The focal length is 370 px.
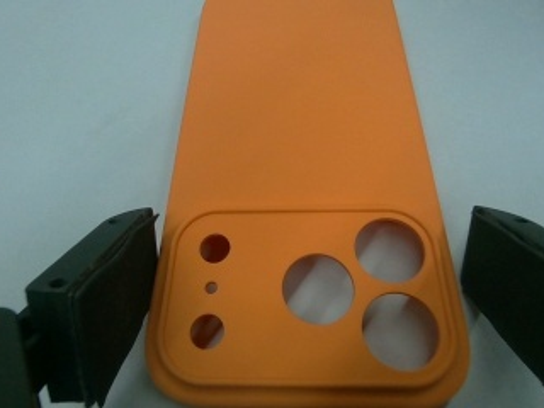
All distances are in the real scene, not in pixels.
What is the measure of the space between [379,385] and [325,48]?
0.100 meters

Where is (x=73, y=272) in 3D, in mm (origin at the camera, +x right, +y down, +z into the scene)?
(-34, 12, 63)

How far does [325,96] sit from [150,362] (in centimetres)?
8.2

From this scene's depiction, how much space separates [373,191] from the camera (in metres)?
0.090

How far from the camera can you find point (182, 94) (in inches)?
5.41

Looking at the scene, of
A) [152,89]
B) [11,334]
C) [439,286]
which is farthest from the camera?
[152,89]

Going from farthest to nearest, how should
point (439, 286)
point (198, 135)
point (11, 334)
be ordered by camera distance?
point (198, 135) > point (439, 286) > point (11, 334)

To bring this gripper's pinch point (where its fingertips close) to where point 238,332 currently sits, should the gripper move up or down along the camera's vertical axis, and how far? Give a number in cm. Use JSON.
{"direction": "down", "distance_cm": 2.0}

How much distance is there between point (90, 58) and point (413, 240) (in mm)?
142

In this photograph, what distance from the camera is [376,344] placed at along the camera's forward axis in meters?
0.094

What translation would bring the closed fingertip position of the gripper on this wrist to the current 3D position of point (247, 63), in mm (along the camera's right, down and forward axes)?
(-18, -52, 7)

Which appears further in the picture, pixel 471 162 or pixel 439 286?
pixel 471 162

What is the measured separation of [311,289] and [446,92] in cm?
9.2

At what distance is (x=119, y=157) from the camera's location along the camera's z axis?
0.125 metres

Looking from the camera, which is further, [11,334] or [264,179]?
[264,179]

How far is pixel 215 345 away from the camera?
0.264 feet

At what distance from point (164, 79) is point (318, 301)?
0.336ft

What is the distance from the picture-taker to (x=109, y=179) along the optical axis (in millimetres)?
121

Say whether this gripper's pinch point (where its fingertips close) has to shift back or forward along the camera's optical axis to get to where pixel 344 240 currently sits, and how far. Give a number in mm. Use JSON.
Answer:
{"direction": "back", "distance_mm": 28}

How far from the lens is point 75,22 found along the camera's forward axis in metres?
0.161

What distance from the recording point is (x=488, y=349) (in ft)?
0.293

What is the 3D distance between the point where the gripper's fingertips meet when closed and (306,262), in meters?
0.024

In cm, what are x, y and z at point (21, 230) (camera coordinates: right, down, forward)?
(-7.8, 0.8, 11.3)

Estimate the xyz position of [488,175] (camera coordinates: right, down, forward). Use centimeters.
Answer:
(6.9, -0.9, 11.7)

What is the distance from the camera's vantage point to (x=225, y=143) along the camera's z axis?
10.0 cm

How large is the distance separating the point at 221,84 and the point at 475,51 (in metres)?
0.101
